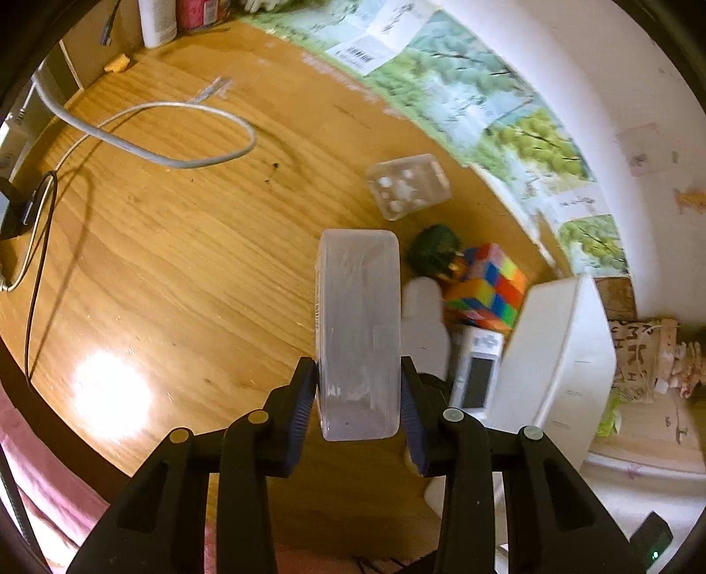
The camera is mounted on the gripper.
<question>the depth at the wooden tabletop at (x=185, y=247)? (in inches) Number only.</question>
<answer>6.6</answer>
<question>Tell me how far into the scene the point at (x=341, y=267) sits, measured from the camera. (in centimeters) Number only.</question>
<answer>10.5</answer>
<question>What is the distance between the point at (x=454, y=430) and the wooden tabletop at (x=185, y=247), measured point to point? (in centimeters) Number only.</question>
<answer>19.5</answer>
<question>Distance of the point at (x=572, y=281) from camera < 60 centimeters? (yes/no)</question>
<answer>yes</answer>
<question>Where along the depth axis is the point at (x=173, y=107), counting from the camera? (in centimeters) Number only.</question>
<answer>15.8</answer>
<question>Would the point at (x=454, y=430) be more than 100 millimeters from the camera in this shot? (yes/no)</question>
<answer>no</answer>
